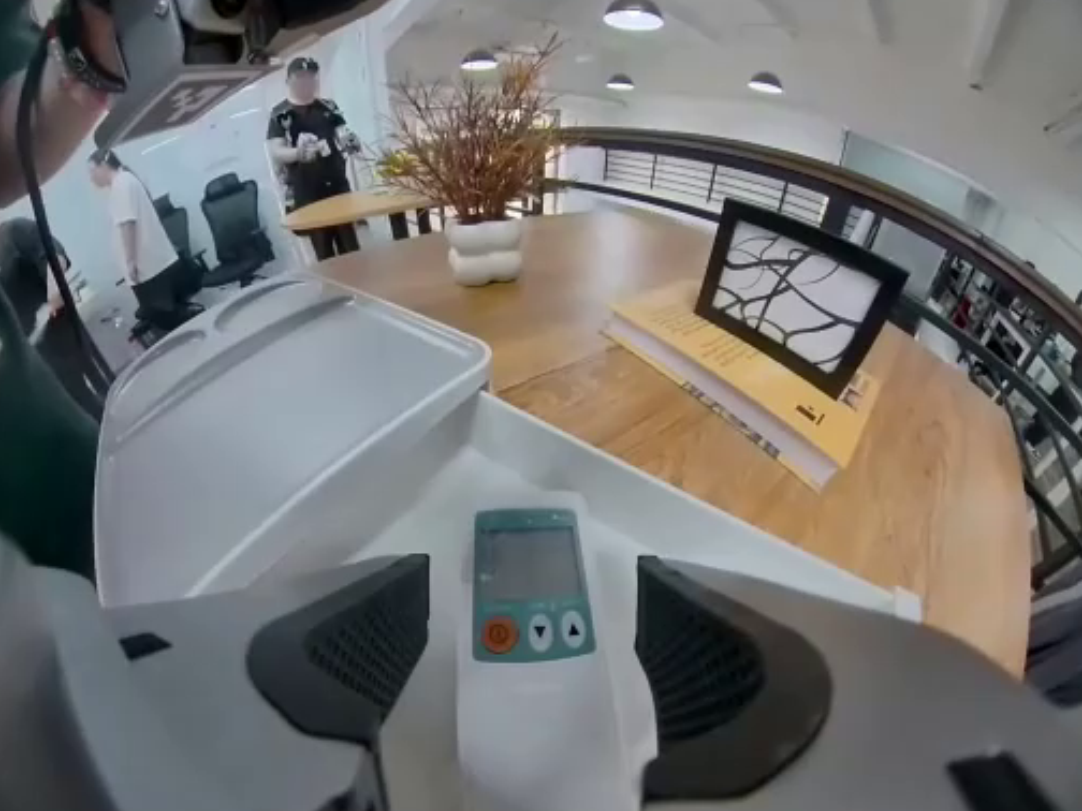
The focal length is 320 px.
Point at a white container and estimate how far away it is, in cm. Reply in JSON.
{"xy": [481, 254], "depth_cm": 37.4}
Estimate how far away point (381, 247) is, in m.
0.56
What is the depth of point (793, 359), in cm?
22.5
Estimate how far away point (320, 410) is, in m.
0.13
